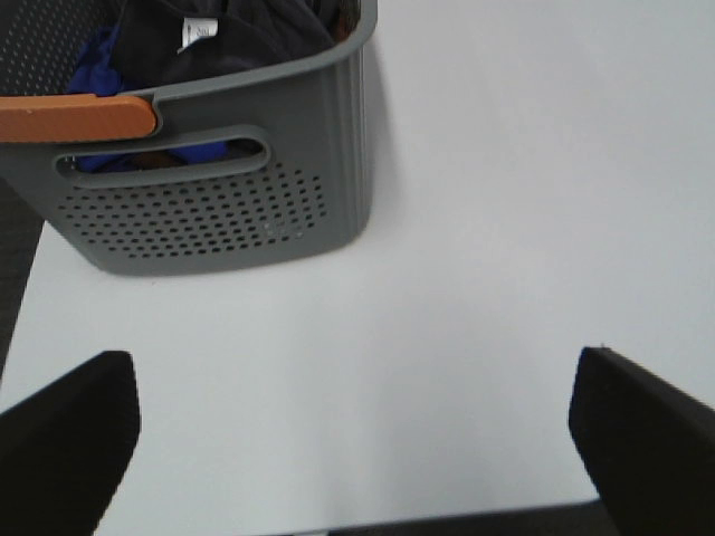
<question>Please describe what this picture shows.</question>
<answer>A grey perforated basket with an orange handle, holding dark and blue fabric items, stands on a white surface, with two dark gripper fingers visible at the lower edges.</answer>
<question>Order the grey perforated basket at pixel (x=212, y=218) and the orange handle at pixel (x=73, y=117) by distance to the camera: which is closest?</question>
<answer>orange handle</answer>
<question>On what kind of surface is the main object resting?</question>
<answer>A smooth white tabletop.</answer>
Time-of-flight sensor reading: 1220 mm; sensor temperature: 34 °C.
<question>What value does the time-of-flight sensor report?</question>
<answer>The time-of-flight sensor reports 1220 mm.</answer>
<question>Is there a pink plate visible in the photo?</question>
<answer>No, there is no pink plate in view.</answer>
